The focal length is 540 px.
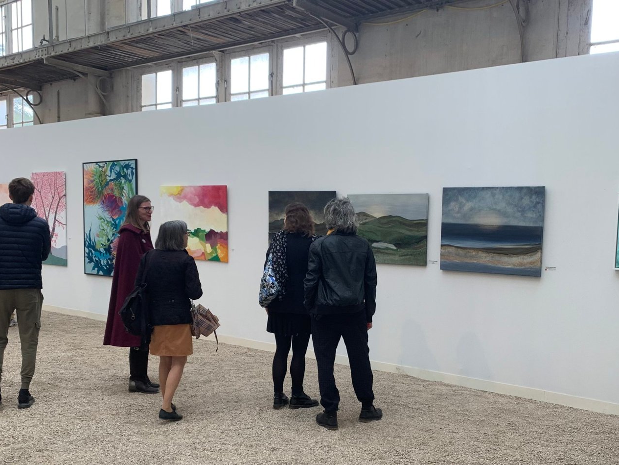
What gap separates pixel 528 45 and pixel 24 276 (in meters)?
6.59

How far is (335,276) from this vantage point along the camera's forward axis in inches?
154

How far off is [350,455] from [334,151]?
11.0 ft

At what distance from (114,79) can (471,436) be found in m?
10.4

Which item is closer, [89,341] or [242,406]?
[242,406]

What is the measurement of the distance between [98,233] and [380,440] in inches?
230

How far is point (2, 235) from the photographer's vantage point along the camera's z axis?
4168 mm

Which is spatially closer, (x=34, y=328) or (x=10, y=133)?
(x=34, y=328)

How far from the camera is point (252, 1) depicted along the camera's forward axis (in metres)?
7.73

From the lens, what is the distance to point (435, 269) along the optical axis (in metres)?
5.40

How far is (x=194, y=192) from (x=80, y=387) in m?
2.97

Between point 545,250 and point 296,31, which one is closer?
point 545,250

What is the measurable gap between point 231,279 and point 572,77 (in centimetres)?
436

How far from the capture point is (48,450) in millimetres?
3595

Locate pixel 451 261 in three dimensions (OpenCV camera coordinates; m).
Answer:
(1.38, 0.28, 5.27)

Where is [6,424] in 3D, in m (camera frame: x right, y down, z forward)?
(-2.30, 1.45, 3.98)

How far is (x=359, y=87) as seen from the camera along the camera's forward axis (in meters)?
5.81

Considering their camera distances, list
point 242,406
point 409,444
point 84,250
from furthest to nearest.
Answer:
point 84,250 > point 242,406 > point 409,444

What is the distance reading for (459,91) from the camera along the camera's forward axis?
17.2ft

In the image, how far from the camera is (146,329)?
3.95 m

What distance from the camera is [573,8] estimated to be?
690cm

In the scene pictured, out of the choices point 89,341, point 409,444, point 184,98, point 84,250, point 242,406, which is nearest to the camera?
point 409,444

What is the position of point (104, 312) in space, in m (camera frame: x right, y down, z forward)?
(-3.16, 1.24, 8.15)
